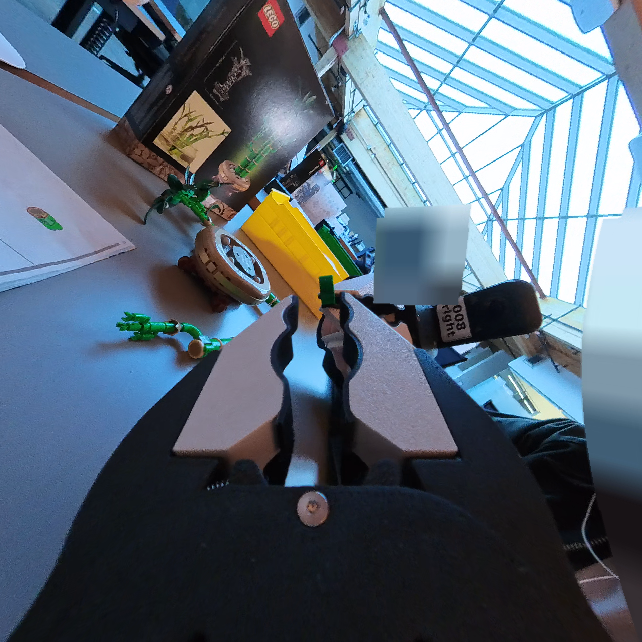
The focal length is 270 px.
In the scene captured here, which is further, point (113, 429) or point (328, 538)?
point (113, 429)

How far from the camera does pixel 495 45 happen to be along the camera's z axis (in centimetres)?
447.2

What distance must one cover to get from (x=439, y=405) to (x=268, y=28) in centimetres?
44.9

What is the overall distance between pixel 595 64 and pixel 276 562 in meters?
6.40

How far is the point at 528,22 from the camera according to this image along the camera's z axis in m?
3.95

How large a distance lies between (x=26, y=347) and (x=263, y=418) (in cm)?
15.4

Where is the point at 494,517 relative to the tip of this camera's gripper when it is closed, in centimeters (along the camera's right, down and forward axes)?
(3.4, 5.2, -10.1)

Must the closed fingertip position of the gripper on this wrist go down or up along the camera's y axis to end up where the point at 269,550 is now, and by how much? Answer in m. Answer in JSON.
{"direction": "down", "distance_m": 0.053}

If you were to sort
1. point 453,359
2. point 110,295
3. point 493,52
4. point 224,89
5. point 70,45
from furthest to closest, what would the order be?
point 493,52 → point 453,359 → point 70,45 → point 224,89 → point 110,295

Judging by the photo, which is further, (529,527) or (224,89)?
(224,89)

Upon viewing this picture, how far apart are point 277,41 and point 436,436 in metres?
0.46

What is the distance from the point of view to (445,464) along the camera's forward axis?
0.06m

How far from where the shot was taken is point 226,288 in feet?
0.92

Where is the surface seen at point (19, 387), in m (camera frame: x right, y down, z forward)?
(-0.143, 0.032, 0.128)

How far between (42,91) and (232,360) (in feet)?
1.35

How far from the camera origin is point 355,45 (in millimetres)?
4967

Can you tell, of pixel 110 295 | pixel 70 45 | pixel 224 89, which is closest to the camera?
pixel 110 295

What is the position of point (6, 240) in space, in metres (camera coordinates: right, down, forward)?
(-0.185, -0.047, 0.159)

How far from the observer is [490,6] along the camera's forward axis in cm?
411.9

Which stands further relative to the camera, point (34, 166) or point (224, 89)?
point (224, 89)

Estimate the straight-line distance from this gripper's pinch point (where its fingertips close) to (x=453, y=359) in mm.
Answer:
1328

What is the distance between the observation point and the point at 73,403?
5.59 inches

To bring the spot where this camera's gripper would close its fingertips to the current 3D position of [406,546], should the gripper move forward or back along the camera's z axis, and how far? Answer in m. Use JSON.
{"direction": "back", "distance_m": 0.107}

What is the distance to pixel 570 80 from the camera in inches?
162.10

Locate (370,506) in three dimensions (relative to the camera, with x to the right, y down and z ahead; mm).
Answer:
(9, 35, 50)

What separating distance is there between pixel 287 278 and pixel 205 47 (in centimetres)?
36.4

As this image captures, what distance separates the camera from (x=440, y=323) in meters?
0.27
